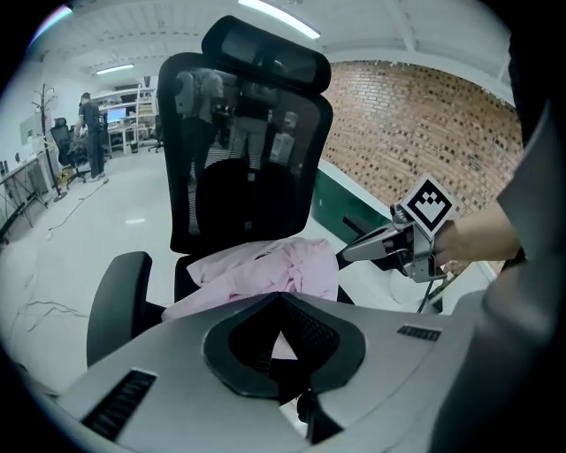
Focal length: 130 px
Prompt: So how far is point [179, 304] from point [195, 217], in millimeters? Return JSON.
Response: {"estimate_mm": 215}

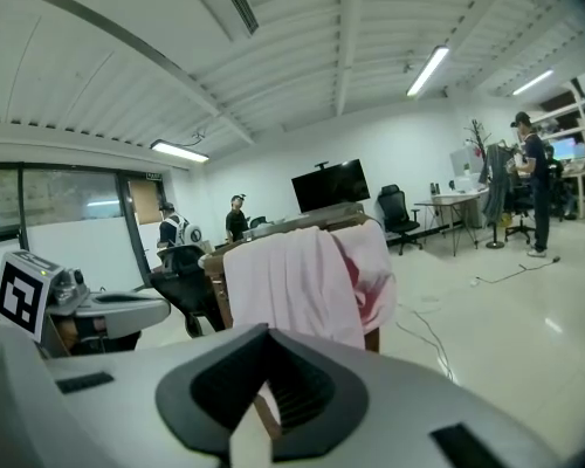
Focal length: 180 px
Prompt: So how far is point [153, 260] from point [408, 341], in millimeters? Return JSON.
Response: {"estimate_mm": 3657}

